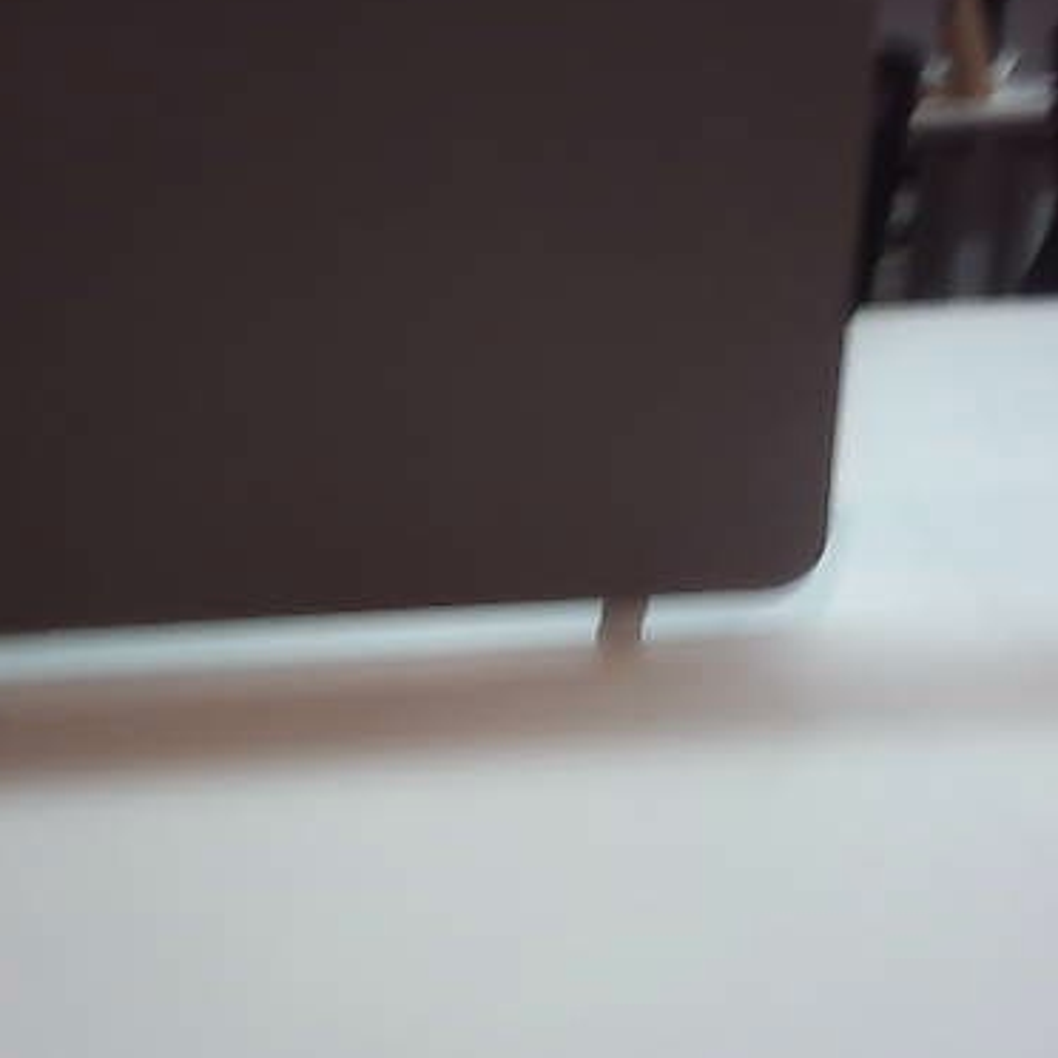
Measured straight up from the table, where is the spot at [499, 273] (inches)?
~7.7 inches.

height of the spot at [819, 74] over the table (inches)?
~10.6 inches.

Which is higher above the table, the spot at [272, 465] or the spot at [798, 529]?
The spot at [272, 465].

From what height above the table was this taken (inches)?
~11.5 inches.

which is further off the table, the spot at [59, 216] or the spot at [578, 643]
The spot at [59, 216].

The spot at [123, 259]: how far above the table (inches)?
~8.3 inches.

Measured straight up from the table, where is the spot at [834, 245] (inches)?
~7.9 inches.

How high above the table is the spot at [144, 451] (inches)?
~4.9 inches.

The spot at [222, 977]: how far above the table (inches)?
~0.0 inches.

